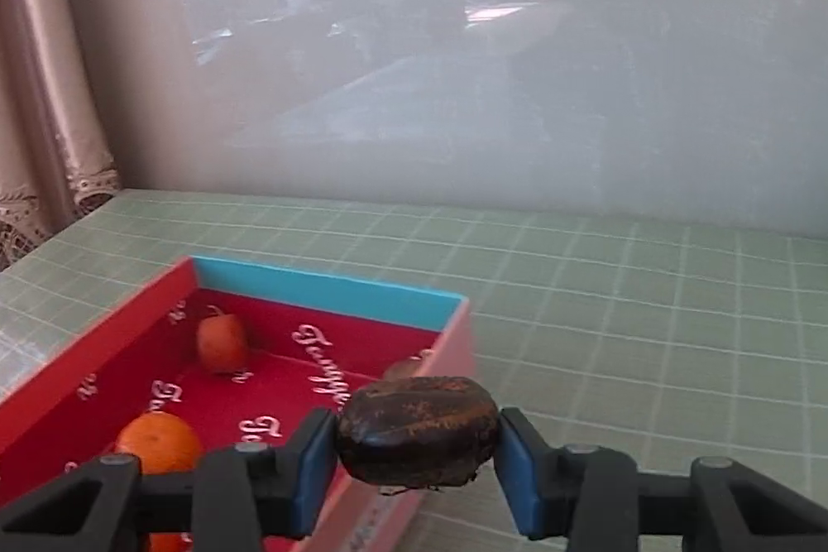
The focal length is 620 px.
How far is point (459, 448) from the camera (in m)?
0.12
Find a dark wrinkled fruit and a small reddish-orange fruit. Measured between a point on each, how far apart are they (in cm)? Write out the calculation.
Dark wrinkled fruit: at (405, 432), depth ≈ 11.7 cm
Small reddish-orange fruit: at (222, 339), depth ≈ 31.0 cm
Difference in the image plane ≈ 10.0 cm
Depth difference = 31.0 − 11.7 = 19.3 cm
Distance = √(difference in the image plane² + depth difference²) = √(10.0² + 19.3²) = 21.7 cm
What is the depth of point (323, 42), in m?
0.51
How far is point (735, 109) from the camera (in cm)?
37.7
